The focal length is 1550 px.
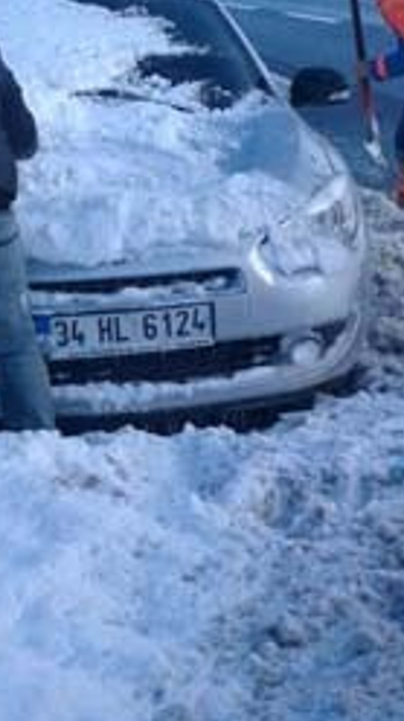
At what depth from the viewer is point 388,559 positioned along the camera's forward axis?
13.2 feet

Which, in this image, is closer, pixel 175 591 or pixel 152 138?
pixel 175 591

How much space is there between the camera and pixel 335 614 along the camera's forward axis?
376cm

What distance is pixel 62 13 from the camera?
23.3 feet

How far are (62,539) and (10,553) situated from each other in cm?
15

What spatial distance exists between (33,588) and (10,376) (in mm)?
1113

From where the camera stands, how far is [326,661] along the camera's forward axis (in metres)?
3.58

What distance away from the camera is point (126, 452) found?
4689 millimetres

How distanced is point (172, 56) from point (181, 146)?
101cm

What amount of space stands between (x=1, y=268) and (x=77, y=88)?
6.17 ft

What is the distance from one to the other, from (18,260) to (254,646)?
1.70 metres

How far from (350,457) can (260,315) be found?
662 millimetres

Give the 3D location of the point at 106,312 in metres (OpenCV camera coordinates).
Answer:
(-0.31, -0.15, 4.98)

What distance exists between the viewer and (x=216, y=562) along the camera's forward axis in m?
4.06

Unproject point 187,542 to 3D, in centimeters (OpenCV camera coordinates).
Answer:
(-4, 49, 416)

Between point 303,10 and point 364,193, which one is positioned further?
point 303,10

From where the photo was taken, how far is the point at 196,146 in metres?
5.95

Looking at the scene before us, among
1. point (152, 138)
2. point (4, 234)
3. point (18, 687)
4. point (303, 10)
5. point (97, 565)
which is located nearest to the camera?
point (18, 687)

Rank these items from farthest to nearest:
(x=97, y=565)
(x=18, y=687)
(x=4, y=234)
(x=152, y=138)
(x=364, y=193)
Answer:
(x=364, y=193)
(x=152, y=138)
(x=4, y=234)
(x=97, y=565)
(x=18, y=687)

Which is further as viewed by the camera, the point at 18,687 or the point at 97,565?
the point at 97,565

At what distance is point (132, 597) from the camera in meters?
3.87

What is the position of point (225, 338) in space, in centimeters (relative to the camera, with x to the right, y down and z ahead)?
(8, -7, 507)

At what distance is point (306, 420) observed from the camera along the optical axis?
5.11m
